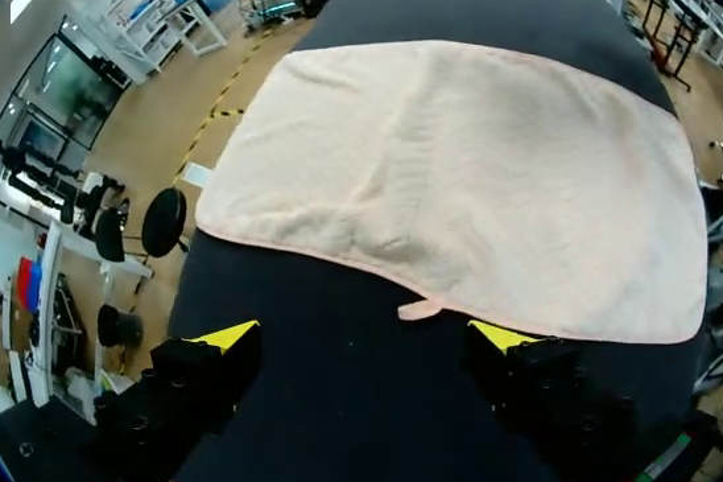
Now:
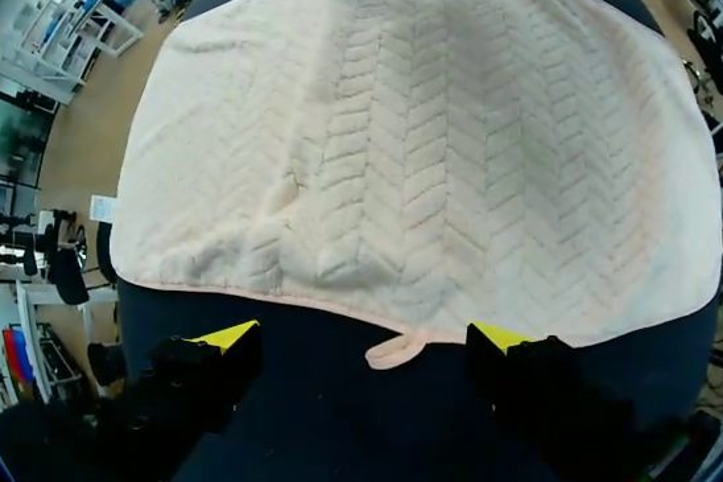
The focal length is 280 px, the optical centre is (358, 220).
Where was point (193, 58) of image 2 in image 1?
[305, 84]
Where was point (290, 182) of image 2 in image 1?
[371, 186]
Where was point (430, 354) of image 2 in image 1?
[444, 316]
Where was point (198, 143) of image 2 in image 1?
[304, 146]
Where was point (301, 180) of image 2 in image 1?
[379, 186]
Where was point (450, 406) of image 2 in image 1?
[452, 368]
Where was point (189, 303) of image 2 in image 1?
[265, 256]
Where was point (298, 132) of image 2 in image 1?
[381, 156]
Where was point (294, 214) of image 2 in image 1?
[371, 206]
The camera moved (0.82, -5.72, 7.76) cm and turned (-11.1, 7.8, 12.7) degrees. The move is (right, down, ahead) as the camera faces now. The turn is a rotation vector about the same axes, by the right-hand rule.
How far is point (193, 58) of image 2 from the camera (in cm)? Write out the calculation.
Match in image 1: (305, 84)
Lens distortion: too large to triangulate
Depth by eye ≈ 22.3 cm
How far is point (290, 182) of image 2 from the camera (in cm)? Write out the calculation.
Match in image 1: (371, 186)
Lens distortion: small
Corrected for the turn = (371, 186) rotated by (11.1, -7.8, -12.7) degrees = (318, 131)
Disparity in y = 131 - 182 = -51 px
Pixels from centre = 131 - 220 = -89 px
Depth = (focal length × move down - pixels from centre × move ahead) / disparity = (280 × (-5.72) - (-89) × 7.76) / (-51) = (-1601.6 - (-690.64)) / (-51) = -910.96 / (-51) = 17.9 cm
